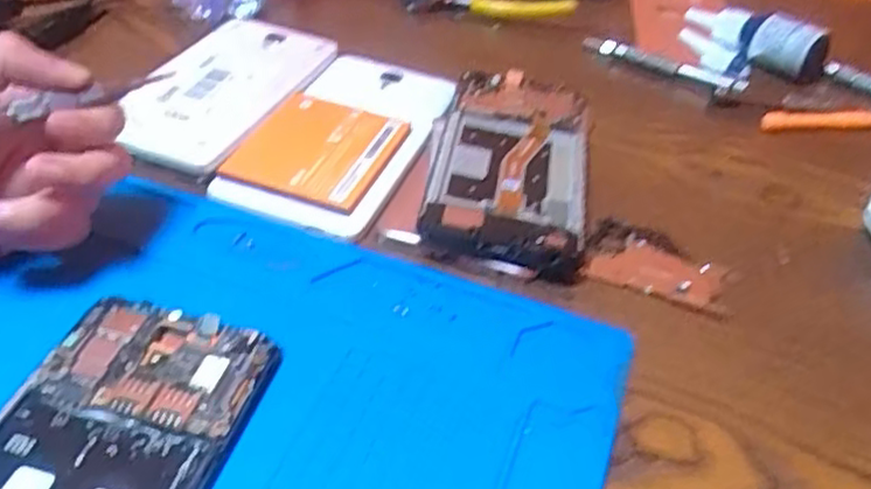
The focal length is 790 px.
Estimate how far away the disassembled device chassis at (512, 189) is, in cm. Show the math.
Edge pixels: (513, 69), (513, 273)
Actual size ≈ 9.9 cm
Size in the image = 273 − 69 = 204 px
Distance = focal length × actual size / size in the image = 790 × 9.9 / 204 = 38.3 cm
